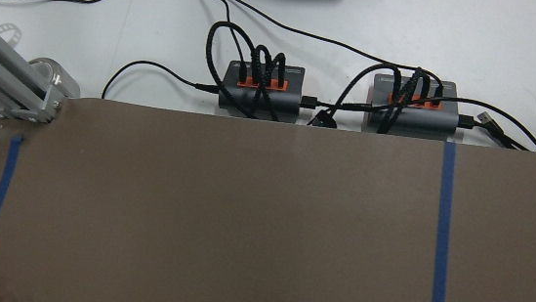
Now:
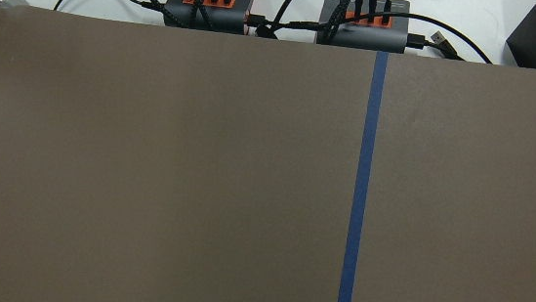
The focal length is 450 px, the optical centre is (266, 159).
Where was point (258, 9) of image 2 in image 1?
[307, 89]
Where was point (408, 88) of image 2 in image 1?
[478, 179]
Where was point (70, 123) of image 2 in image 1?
[145, 217]
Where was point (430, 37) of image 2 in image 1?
[477, 117]
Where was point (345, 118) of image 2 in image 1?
[419, 210]
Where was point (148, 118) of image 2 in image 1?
[224, 211]
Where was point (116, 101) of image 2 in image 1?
[191, 193]
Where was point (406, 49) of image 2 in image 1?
[457, 129]
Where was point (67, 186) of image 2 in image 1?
[146, 282]
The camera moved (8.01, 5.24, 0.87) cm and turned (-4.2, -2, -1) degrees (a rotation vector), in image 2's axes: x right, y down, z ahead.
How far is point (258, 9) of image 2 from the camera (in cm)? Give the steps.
Match in image 1: (307, 89)
Lens distortion: small
Without the rotation = (307, 89) rotated by (4.2, 2, 1) degrees = (325, 55)
Parallax in x = 325 − 258 = 67 px
Pixels from centre = 325 − 266 = 59 px
Depth = (focal length × move right − pixels from centre × move ahead) / parallax = (450 × 8.01 − 59 × 0.87) / 67 = (3604.5 − 51.33) / 67 = 3553.17 / 67 = 53.0 cm
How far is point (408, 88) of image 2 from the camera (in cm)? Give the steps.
Match in image 1: (478, 179)
Lens distortion: small
Without the rotation = (478, 179) rotated by (4.2, 2, 1) degrees = (497, 150)
Parallax in x = 497 − 408 = 89 px
Pixels from centre = 497 − 266 = 231 px
Depth = (focal length × move right − pixels from centre × move ahead) / parallax = (450 × 8.01 − 231 × 0.87) / 89 = (3604.5 − 200.97) / 89 = 3403.53 / 89 = 38.2 cm
